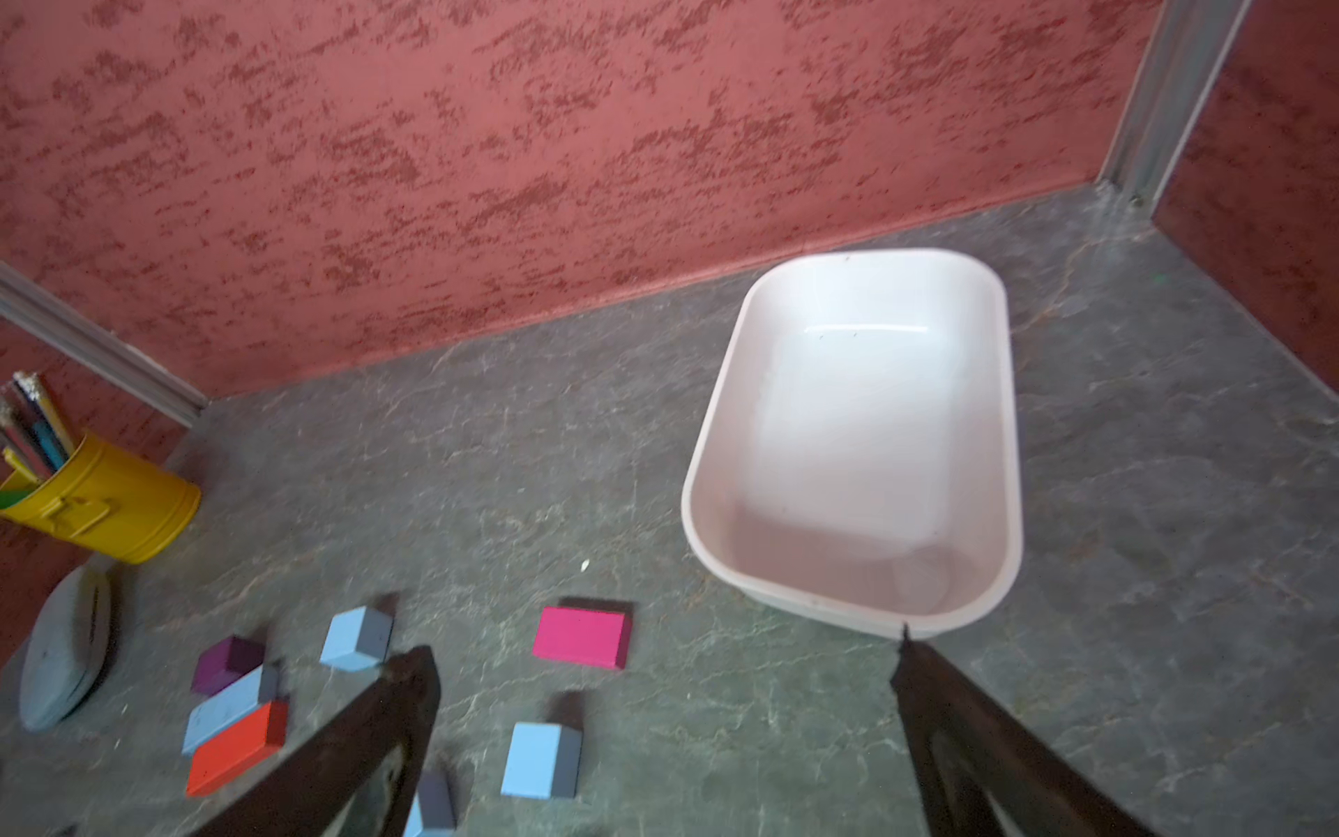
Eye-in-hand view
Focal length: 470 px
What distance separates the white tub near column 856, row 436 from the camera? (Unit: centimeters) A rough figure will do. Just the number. 34
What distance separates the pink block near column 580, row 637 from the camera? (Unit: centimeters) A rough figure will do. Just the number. 30
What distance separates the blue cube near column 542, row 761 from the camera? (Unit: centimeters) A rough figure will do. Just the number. 25
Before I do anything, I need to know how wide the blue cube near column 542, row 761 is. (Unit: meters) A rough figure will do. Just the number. 0.04
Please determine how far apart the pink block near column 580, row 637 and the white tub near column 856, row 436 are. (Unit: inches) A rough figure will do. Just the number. 9
